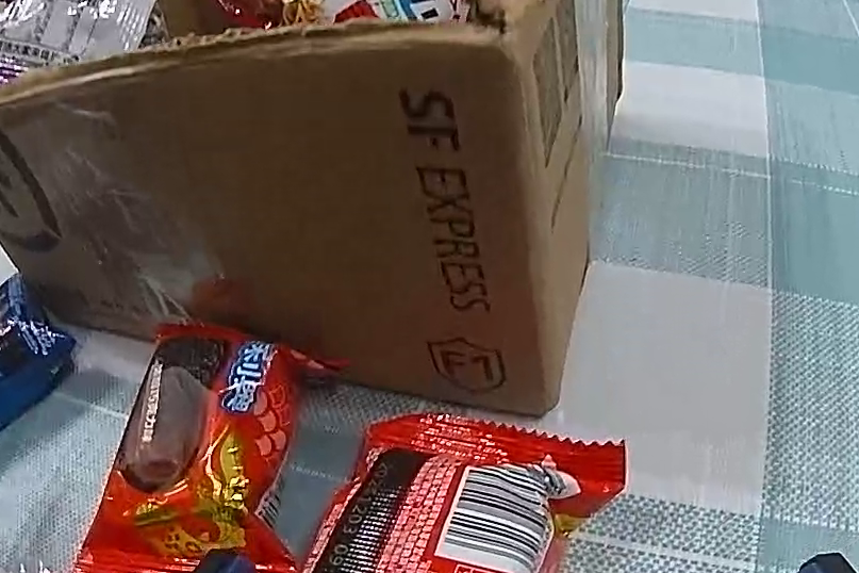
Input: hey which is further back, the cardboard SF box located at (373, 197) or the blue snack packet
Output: The blue snack packet
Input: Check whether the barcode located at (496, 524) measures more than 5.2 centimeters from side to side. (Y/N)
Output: N
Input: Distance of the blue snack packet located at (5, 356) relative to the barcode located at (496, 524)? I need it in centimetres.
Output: Approx. 19.5 centimeters
